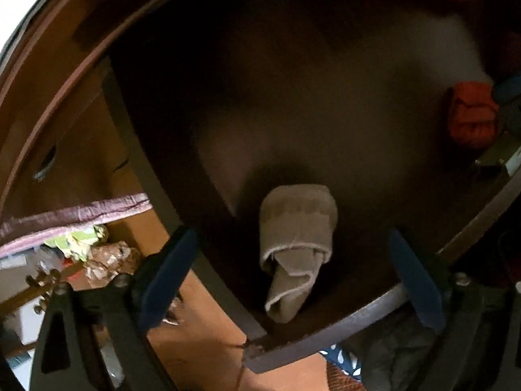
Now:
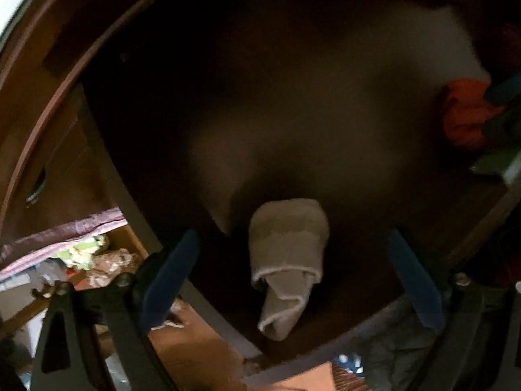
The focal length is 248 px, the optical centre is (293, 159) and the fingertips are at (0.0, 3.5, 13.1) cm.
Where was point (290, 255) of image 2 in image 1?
[301, 233]
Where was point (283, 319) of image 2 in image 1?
[291, 298]
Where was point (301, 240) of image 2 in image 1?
[311, 220]
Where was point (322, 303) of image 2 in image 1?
[329, 287]
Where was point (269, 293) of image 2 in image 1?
[278, 271]
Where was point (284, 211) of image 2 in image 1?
[295, 193]
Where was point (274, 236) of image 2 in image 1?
[285, 215]
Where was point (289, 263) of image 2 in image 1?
[300, 241]
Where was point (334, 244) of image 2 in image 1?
[338, 240]
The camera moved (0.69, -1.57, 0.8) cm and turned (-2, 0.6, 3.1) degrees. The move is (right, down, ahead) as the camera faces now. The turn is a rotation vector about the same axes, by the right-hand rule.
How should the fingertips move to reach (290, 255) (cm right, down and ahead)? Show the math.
In image 1: (301, 233)
Lens distortion: small
With the camera's turn undone = (301, 233) rotated by (2, -0.6, -3.1) degrees = (302, 223)
Disparity in y = 223 - 255 = -32 px
Pixels from centre = 223 - 159 = 64 px
Depth = (focal length × move down - pixels from centre × move ahead) / disparity = (248 × (-1.57) - 64 × 0.8) / (-32) = (-389.36 - 51.2) / (-32) = -440.56 / (-32) = 13.8 cm
Right of the camera ≈ -0.1 cm
Down from the camera ≈ 5.6 cm
From the fingertips = (right, down, depth) - fingertips = (-0.1, 5.6, 13.8) - (0.0, 3.5, 13.1) = (-0.1, 2.1, 0.7) cm
If I closed now, would that point be between the fingertips? no
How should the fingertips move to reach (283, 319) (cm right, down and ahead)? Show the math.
In image 1: (291, 298)
Lens distortion: too large to triangulate
Depth by eye ≈ 11.7 cm
Right of the camera ≈ -0.5 cm
Down from the camera ≈ 8.9 cm
From the fingertips = (right, down, depth) - fingertips = (-0.5, 8.9, 11.7) - (0.0, 3.5, 13.1) = (-0.5, 5.4, -1.4) cm
If I closed now, would that point be between the fingertips? no
